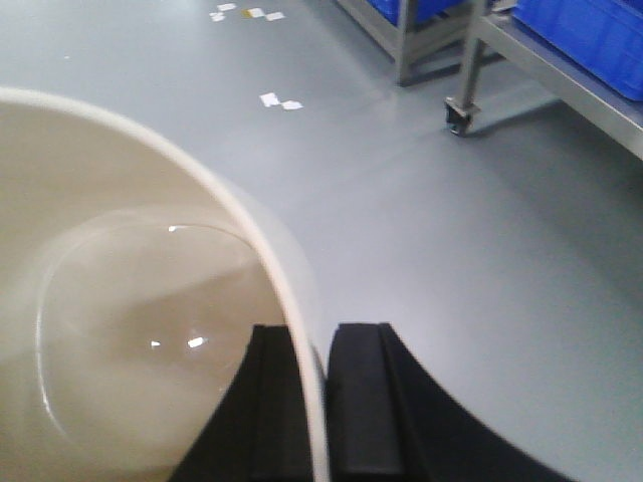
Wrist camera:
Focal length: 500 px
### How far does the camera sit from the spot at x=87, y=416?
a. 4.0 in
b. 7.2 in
b. 7.2 in

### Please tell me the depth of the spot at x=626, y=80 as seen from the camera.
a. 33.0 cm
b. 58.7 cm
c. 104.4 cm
c. 104.4 cm

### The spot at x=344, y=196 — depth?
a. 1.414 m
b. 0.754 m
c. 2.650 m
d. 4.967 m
a. 1.414 m

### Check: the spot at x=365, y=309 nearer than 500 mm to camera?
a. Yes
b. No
b. No

